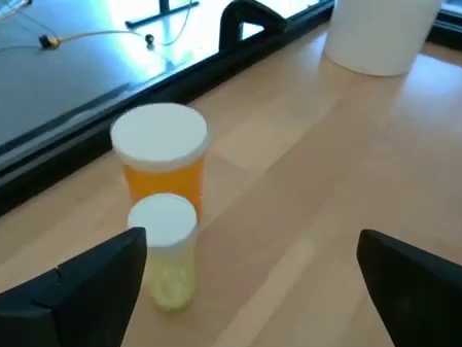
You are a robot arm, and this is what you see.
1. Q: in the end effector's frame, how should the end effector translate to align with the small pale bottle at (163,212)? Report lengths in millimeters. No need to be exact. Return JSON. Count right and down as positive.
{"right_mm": -33, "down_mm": -2}
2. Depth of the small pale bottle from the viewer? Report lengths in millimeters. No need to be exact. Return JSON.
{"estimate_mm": 131}
